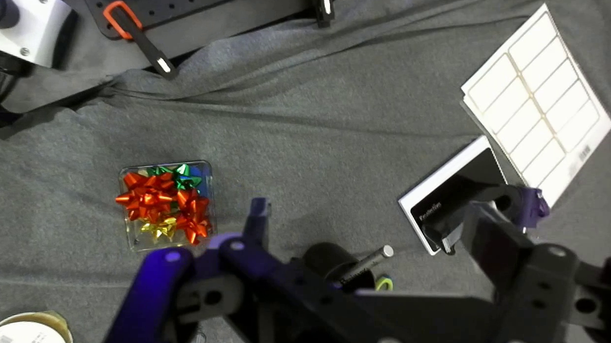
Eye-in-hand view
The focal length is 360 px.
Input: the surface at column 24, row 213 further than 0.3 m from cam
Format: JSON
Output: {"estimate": true}
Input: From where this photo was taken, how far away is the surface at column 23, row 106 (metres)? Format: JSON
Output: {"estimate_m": 0.433}
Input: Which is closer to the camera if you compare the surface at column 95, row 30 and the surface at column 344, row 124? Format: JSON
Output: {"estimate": "surface at column 95, row 30"}
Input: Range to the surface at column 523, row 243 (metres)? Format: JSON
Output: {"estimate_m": 0.125}
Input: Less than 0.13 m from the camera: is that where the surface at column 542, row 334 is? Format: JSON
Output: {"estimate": true}
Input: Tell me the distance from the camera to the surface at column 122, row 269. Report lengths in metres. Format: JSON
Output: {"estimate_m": 0.493}
